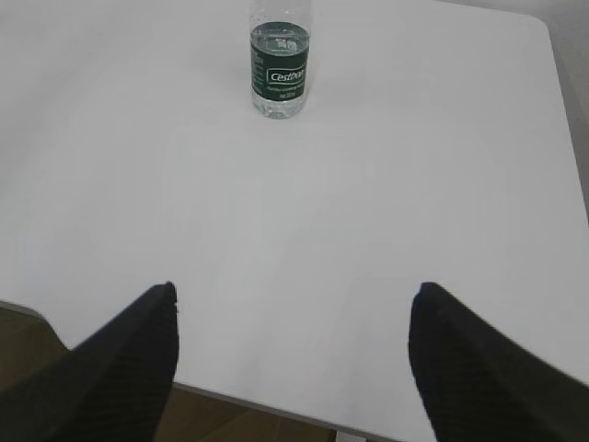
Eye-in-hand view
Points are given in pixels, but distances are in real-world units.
| measured distance the spot at pixel column 144, row 95 to the spot at pixel column 431, row 227 | 0.34 metres |
| bottle pixel | column 278, row 68 |
